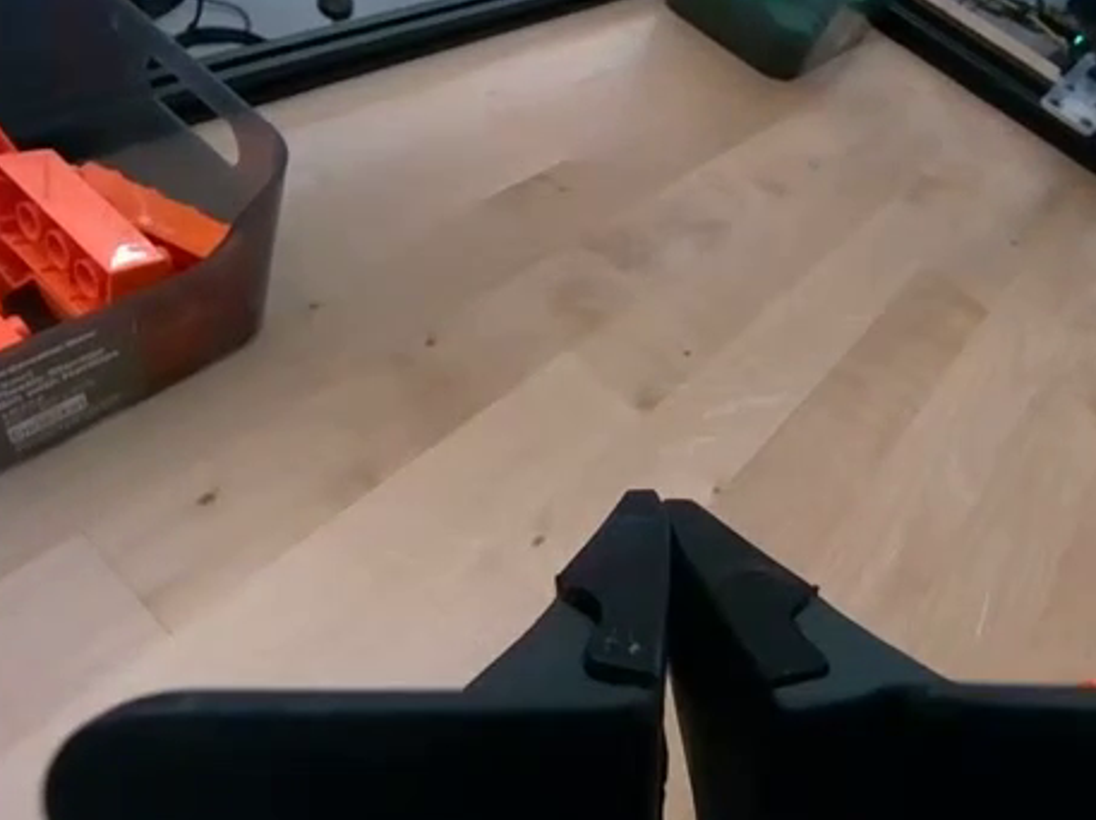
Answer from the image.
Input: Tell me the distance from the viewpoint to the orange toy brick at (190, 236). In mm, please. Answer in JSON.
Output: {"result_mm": 293}
